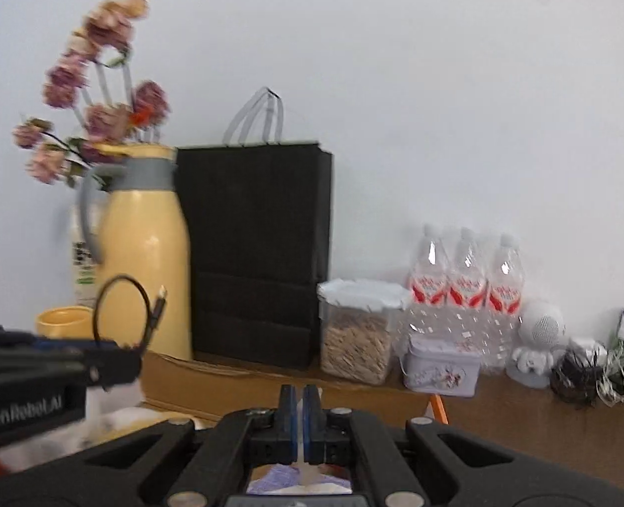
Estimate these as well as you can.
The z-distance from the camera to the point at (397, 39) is 22.2 inches.
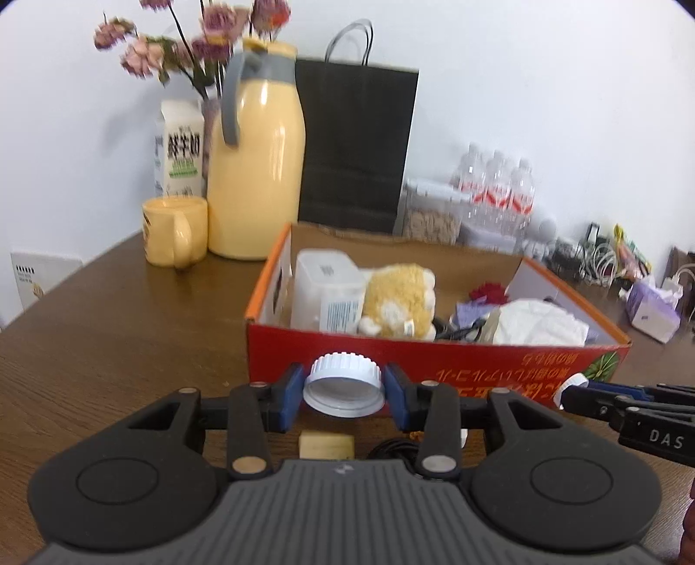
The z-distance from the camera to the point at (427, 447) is 2.6 inches.
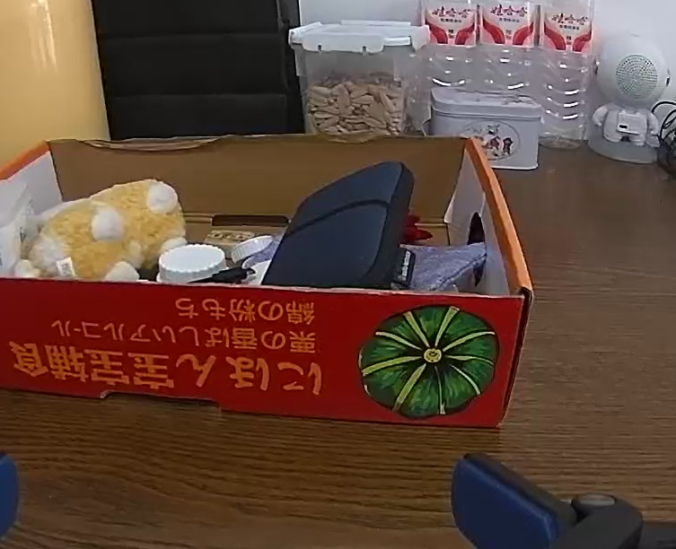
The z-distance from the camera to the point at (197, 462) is 11.0 inches.
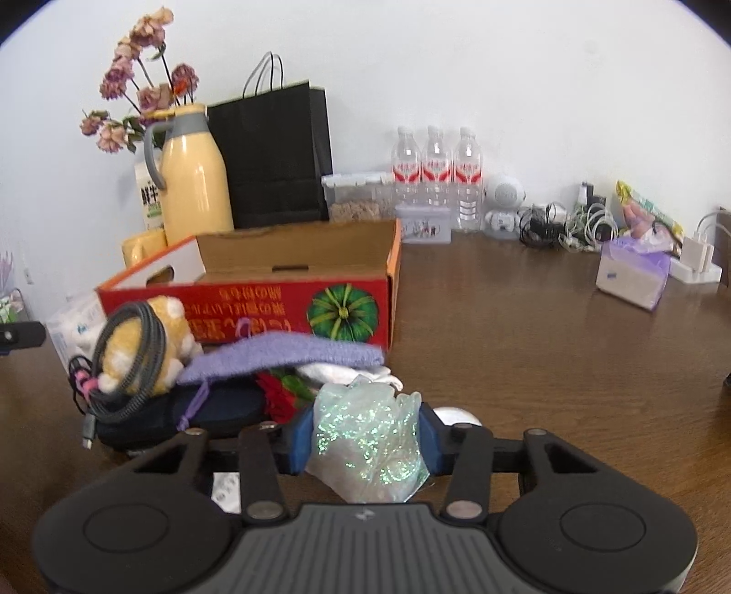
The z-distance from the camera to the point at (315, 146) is 22.6 inches.
